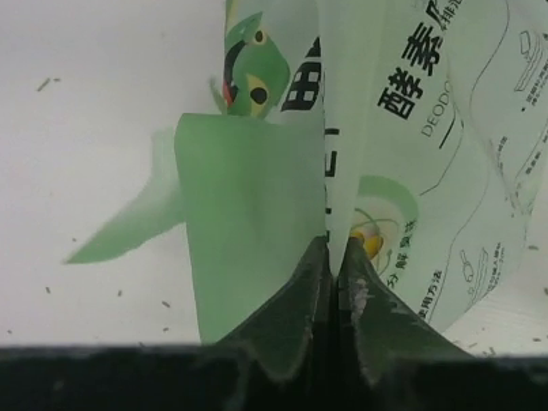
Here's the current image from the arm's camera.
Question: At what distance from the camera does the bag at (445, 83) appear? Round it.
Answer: 14 centimeters

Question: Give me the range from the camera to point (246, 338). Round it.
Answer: 8 centimeters

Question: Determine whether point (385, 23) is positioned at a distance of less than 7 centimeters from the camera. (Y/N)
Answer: N

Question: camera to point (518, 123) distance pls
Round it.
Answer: 18 centimeters

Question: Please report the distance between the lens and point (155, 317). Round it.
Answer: 41 centimeters

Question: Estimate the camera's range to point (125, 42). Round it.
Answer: 39 centimeters

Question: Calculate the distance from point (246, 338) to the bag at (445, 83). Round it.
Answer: 9 centimeters

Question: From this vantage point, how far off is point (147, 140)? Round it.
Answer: 39 centimeters

